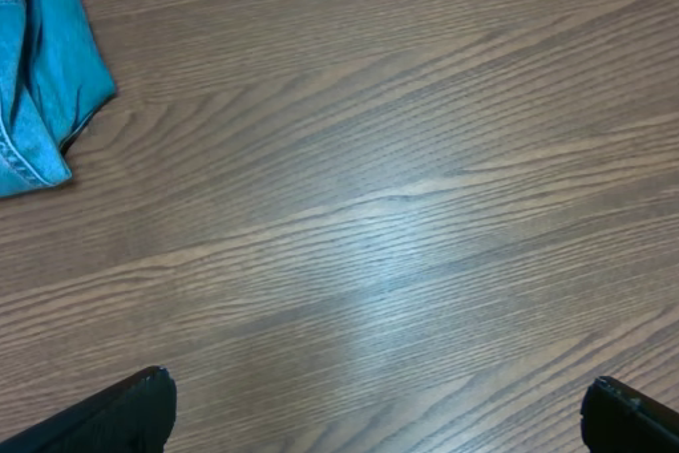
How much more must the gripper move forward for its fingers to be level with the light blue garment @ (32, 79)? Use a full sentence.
The approach-axis offset between the TCP and the light blue garment @ (32, 79) is 276 mm.
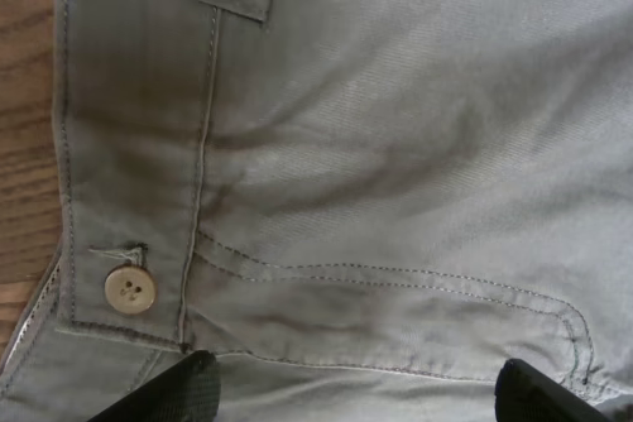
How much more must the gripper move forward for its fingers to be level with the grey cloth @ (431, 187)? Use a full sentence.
The approach-axis offset between the TCP and the grey cloth @ (431, 187) is 72 mm.
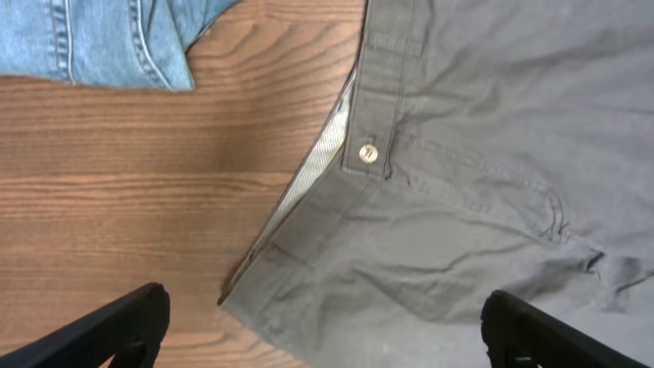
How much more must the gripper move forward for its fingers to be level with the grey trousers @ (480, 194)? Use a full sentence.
The approach-axis offset between the TCP and the grey trousers @ (480, 194) is 199 mm.
